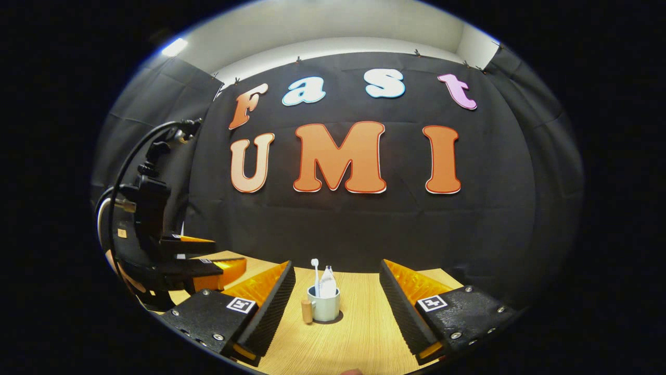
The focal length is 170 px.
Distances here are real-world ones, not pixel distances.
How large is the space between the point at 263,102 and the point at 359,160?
641 mm

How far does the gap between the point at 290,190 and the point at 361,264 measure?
17.49 inches

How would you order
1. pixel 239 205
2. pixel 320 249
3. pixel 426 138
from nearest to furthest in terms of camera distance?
1. pixel 426 138
2. pixel 320 249
3. pixel 239 205

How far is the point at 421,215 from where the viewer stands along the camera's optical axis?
54.2 centimetres

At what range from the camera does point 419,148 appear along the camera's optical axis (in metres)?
0.54

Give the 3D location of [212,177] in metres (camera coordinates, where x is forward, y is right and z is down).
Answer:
(0.744, -0.692, -0.094)

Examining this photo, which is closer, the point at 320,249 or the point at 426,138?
the point at 426,138

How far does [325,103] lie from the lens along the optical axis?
2.072 ft

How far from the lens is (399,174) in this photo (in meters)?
0.56

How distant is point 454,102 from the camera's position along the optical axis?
489 mm

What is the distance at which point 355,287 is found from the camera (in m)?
0.47

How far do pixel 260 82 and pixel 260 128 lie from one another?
16.36 inches

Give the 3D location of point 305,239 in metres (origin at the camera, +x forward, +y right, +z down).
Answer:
(0.644, -0.122, 0.220)

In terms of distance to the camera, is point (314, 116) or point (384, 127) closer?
point (384, 127)

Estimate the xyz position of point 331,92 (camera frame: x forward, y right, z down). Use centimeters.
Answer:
(62.8, -1.9, -51.0)

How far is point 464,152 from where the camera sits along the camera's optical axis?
487 mm

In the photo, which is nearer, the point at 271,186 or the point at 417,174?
the point at 417,174

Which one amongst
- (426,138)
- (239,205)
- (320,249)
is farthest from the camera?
(239,205)

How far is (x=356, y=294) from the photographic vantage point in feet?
1.38

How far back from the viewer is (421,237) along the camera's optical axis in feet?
1.78

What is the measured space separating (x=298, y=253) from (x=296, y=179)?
1.155 feet

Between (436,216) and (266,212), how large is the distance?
69.7cm

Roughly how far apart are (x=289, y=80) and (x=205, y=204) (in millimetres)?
902
